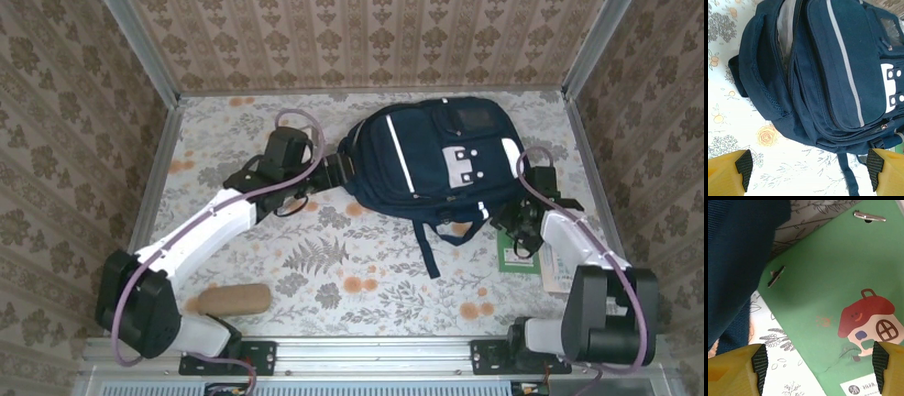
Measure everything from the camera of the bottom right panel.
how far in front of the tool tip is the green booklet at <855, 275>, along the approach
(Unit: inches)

Approx. 1.0 in.

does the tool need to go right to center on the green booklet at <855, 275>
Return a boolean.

True

